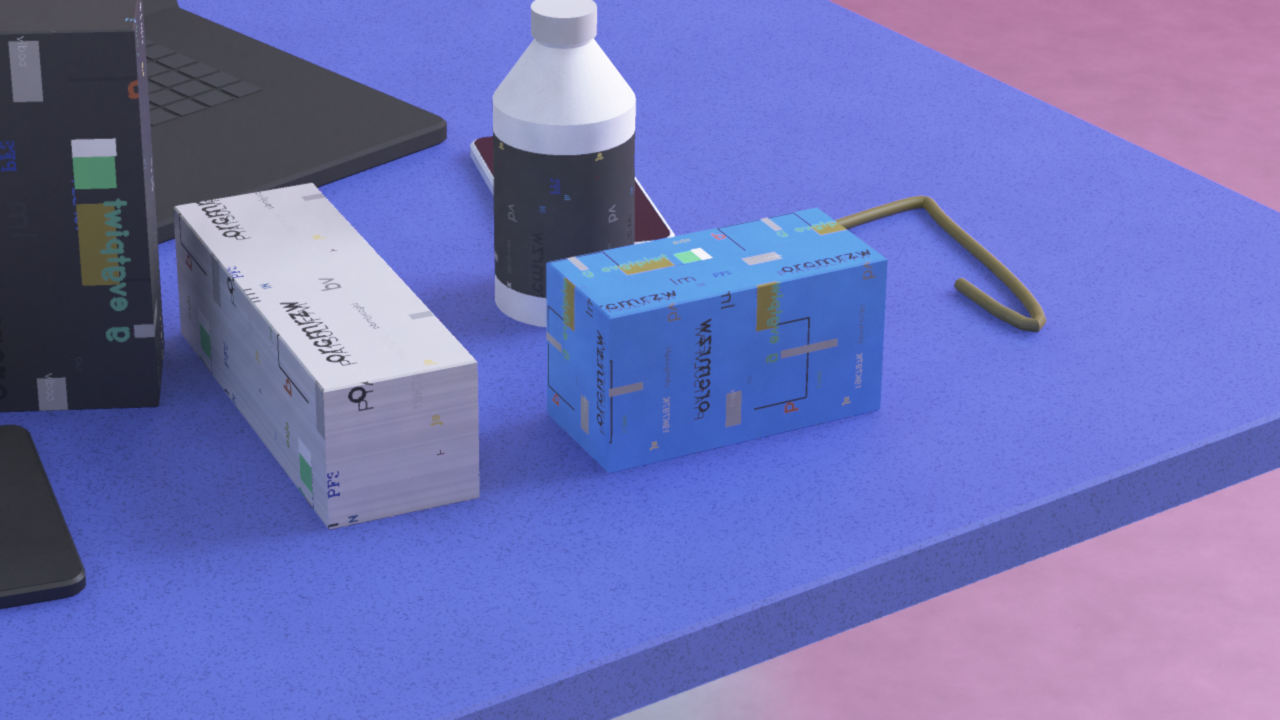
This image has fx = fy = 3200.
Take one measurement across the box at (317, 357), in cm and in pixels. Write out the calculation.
Real size ~ 9.5 cm
Opposite edges: (243, 414), (409, 289)
Size in pixels = sqrt((409 - 243)**2 + (414 - 289)**2) = 208 px
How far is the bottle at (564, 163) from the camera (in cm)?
147.5
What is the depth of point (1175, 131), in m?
3.623
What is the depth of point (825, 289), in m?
1.377
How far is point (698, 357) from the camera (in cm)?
136.1
